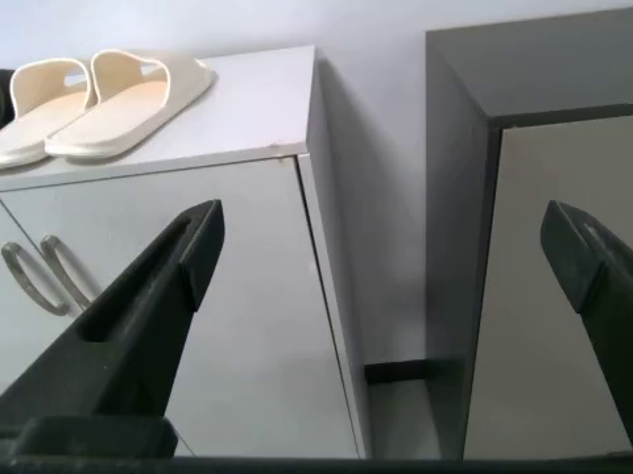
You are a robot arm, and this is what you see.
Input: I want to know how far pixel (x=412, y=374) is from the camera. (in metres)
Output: 1.063 m
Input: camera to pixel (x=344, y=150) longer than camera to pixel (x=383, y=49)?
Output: Yep
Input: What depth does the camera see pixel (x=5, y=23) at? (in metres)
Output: 0.632 m
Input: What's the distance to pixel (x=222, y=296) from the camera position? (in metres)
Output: 0.553 m
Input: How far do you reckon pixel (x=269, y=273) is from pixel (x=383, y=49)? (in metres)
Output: 0.377 m
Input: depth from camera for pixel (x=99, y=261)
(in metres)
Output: 0.510 m
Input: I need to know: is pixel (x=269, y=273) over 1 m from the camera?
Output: Nope
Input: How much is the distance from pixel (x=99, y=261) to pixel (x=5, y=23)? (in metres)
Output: 0.390 m
